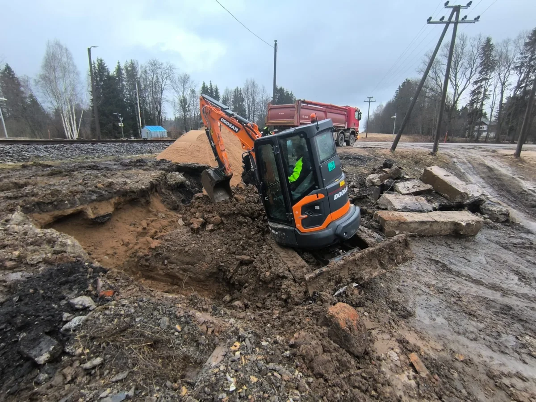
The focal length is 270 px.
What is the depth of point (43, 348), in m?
2.268
